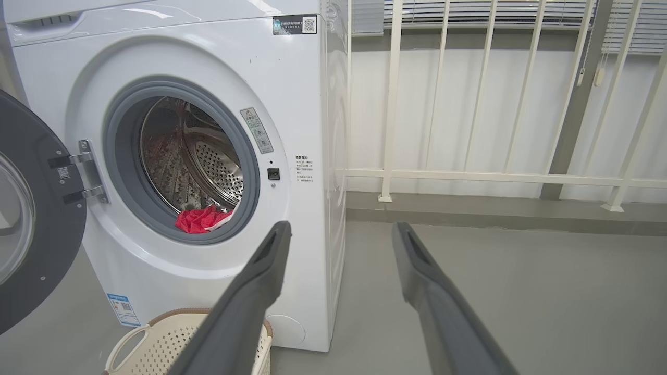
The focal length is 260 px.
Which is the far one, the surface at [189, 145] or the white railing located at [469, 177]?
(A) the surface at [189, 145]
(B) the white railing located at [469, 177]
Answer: (B)
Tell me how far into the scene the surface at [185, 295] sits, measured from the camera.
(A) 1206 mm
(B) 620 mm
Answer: (B)
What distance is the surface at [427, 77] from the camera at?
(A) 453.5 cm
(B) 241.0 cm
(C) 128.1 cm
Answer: (C)
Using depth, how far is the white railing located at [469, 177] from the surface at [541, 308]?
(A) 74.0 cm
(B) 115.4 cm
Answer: (A)
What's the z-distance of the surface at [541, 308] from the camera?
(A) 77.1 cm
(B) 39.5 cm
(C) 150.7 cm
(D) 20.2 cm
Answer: (A)
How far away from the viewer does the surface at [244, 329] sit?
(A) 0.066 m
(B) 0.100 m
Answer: (A)
